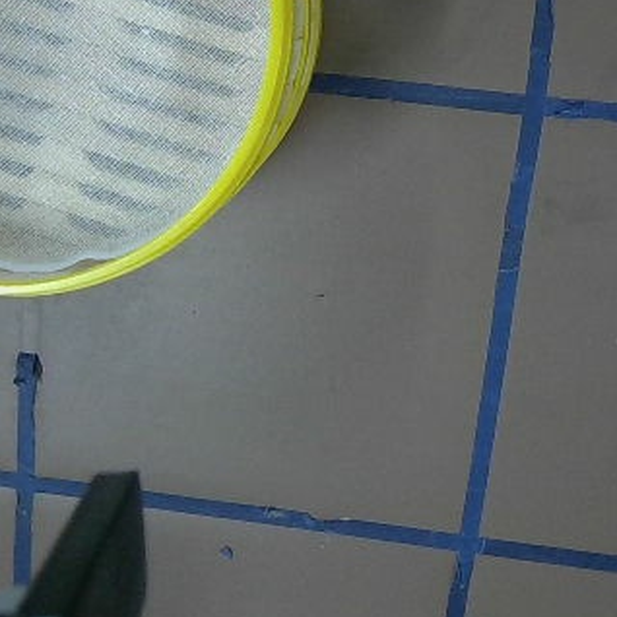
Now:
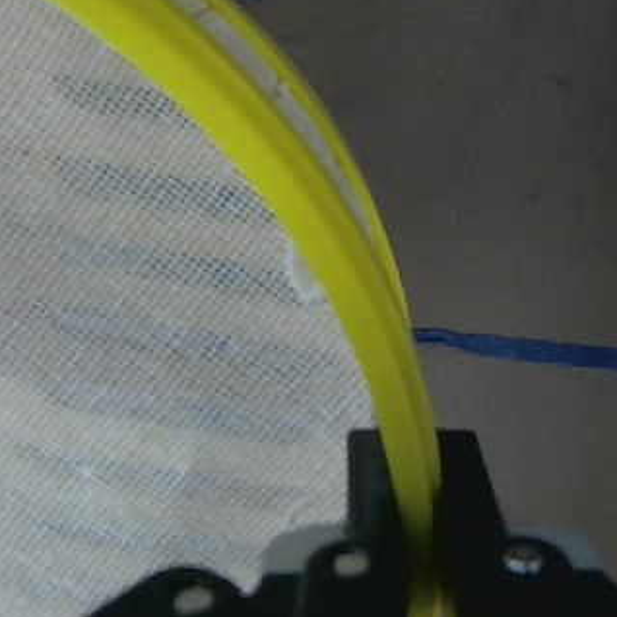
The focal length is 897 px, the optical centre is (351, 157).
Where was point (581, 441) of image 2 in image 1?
out of view
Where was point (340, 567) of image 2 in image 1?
on the gripper
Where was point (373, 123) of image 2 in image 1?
out of view
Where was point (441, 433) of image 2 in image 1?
on the gripper
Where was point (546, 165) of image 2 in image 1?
out of view
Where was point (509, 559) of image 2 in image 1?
on the gripper
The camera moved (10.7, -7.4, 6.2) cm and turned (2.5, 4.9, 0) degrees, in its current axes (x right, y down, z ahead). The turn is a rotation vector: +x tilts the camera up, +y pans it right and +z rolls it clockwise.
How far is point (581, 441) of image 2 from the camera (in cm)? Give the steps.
In image 1: out of view, so can't triangulate
Estimated depth ≈ 38.6 cm
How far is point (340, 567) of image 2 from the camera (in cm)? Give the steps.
In image 1: it moves with the camera, so can't triangulate
Estimated depth ≈ 11.2 cm
